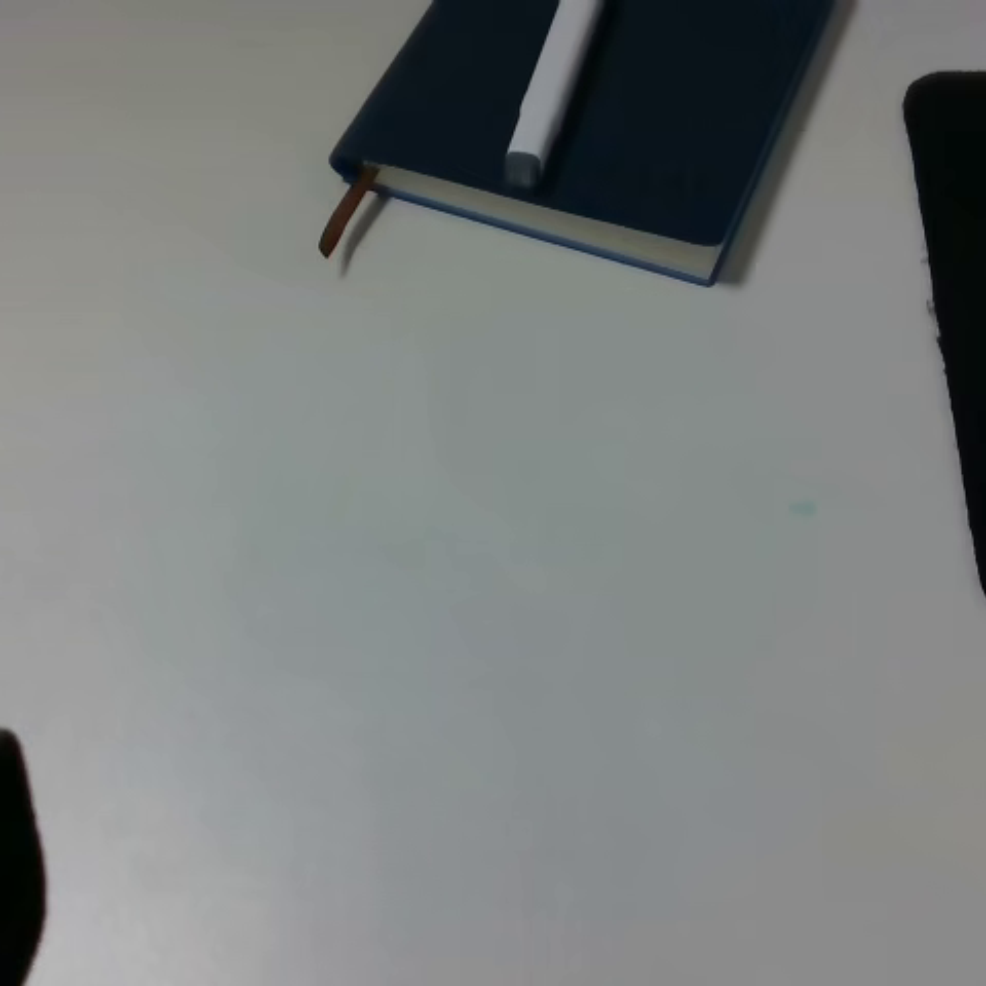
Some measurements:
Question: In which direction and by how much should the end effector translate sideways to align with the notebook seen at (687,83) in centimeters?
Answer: right by 7.0

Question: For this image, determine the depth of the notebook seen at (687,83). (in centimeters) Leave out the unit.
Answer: 48.5

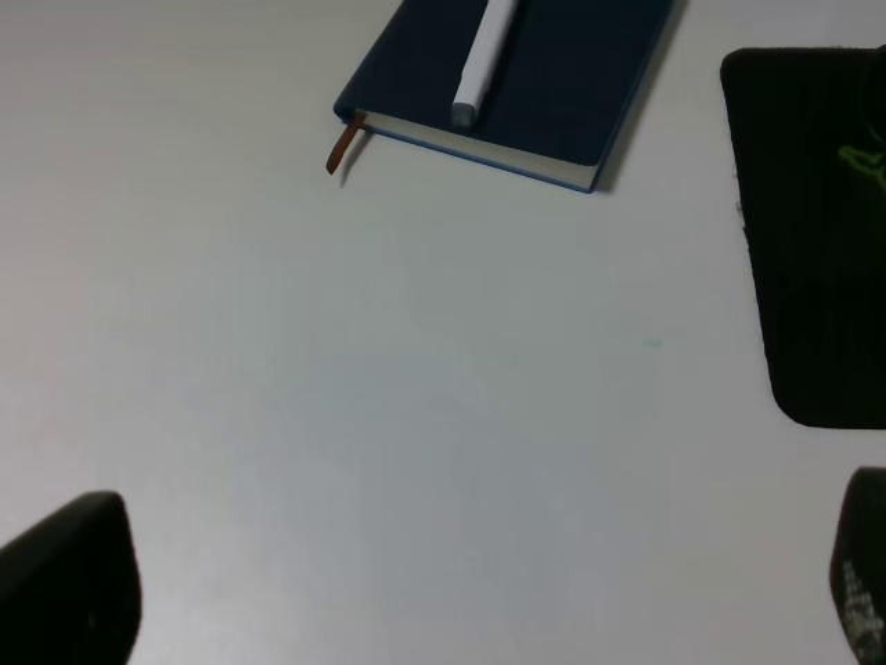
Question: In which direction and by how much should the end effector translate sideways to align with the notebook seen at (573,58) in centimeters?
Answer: right by 6.9

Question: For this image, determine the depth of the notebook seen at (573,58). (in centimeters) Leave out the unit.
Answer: 48.4

